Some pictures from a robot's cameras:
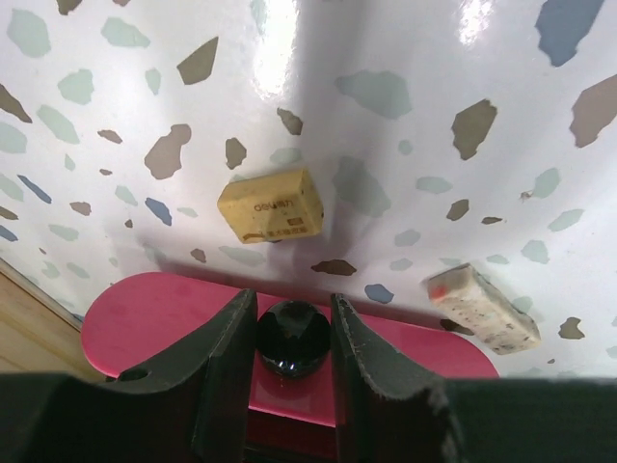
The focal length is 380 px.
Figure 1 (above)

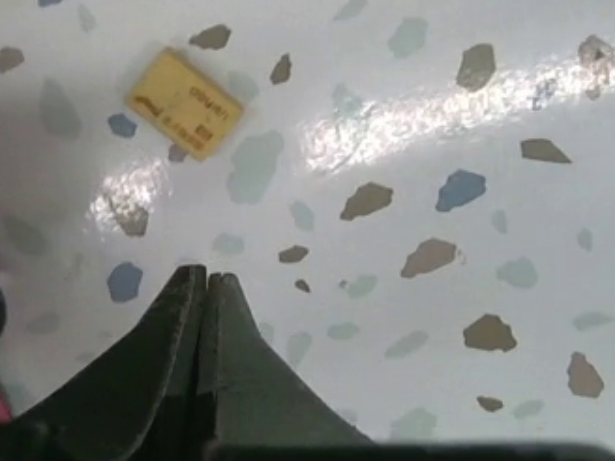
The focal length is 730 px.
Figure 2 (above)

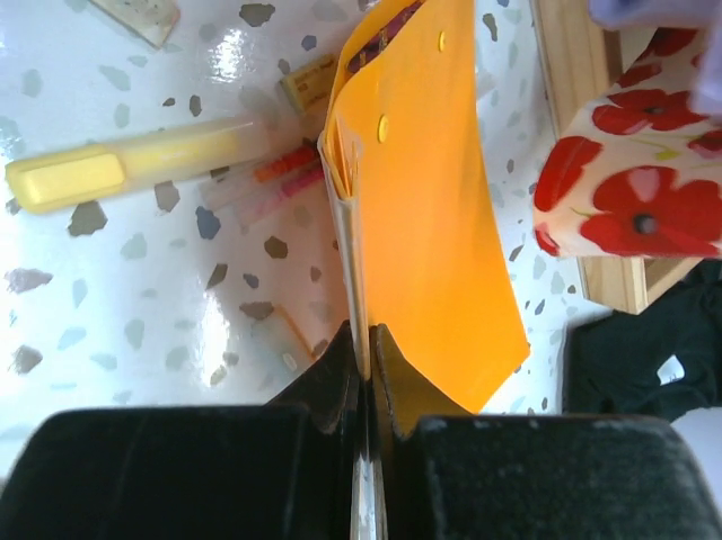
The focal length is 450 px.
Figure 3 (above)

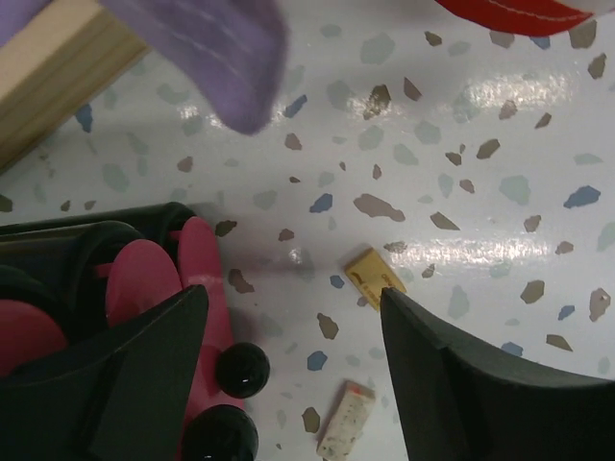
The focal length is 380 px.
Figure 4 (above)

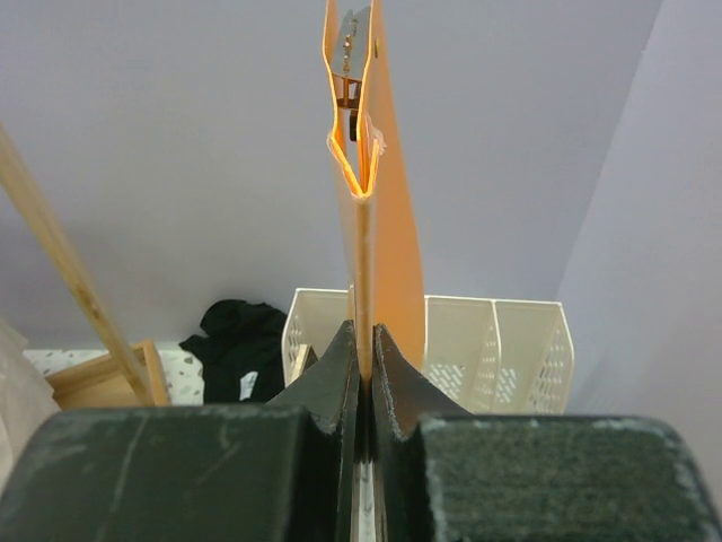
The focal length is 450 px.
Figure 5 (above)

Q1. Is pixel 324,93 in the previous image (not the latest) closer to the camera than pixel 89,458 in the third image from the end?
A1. nope

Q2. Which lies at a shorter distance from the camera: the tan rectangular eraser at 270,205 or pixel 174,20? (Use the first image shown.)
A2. pixel 174,20

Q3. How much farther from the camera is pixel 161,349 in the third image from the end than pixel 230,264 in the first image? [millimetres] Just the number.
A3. 69

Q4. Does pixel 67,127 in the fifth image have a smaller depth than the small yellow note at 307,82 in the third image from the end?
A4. nope

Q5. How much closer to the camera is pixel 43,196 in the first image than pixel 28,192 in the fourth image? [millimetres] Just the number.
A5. 72

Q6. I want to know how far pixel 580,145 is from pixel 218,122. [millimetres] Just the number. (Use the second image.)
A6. 122

